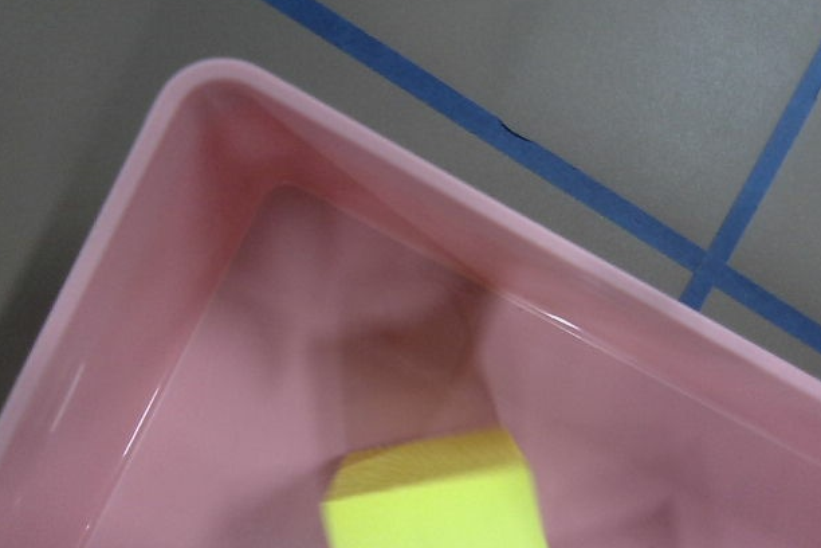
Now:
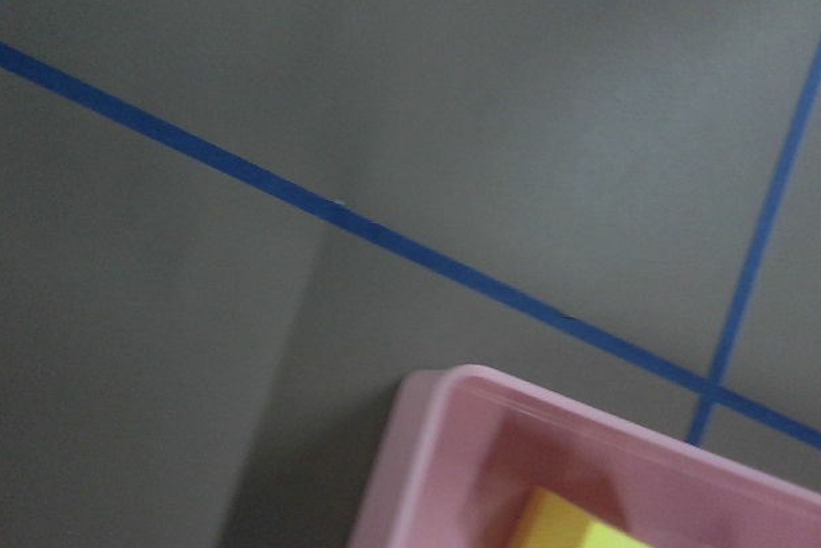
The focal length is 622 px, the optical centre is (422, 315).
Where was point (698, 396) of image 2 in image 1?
[692, 274]
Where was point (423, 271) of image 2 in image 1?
[313, 39]
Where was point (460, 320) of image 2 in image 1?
[360, 116]
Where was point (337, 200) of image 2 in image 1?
out of view
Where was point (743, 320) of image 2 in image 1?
[773, 179]
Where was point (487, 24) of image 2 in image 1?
out of view
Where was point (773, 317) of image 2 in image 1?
[817, 181]
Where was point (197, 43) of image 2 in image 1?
out of view
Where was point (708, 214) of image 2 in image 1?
[746, 17]
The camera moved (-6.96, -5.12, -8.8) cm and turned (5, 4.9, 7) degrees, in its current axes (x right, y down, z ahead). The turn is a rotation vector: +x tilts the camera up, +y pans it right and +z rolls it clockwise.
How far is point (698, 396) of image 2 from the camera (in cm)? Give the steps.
Match in image 1: (692, 274)
Lens distortion: small
With the camera's turn undone = (692, 274) rotated by (-5, -4.9, -7) degrees = (627, 300)
Disparity in y = 300 - 396 = -96 px
Pixels from centre = 300 - 315 = -15 px
Depth = (focal length * move down - pixels from centre * move ahead) / disparity = (622 * (-5.12) - (-15) * (-8.8)) / (-96) = (-3184.64 - 132) / (-96) = -3316.64 / (-96) = 34.5 cm
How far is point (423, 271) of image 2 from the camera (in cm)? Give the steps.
Match in image 1: (313, 39)
Lens distortion: small
With the camera's turn undone = (313, 39) rotated by (-5, -4.9, -7) degrees = (232, 115)
Disparity in x = 232 - 423 = -191 px
Pixels from centre = 232 - 422 = -190 px
Depth = (focal length * move right - pixels from centre * move ahead) / disparity = (622 * (-6.96) - (-190) * (-8.8)) / (-191) = (-4329.12 - 1672) / (-191) = -6001.12 / (-191) = 31.4 cm
